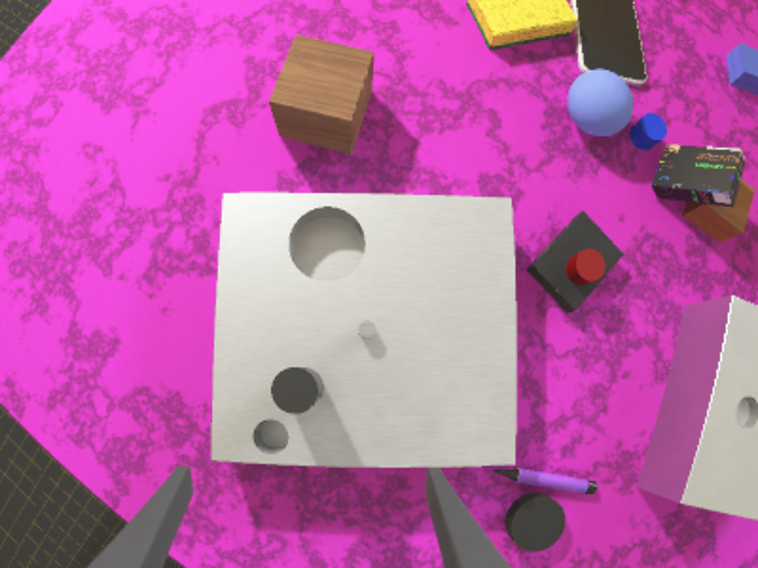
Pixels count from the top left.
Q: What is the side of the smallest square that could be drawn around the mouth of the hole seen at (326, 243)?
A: 52 millimetres.
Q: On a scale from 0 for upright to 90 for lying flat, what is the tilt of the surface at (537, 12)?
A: 90 degrees.
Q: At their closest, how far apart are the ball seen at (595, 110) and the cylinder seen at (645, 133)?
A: 14 millimetres.
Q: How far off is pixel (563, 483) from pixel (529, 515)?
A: 37 millimetres.
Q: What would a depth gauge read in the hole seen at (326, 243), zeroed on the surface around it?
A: 26 millimetres.
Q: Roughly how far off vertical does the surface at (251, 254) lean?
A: 90 degrees.
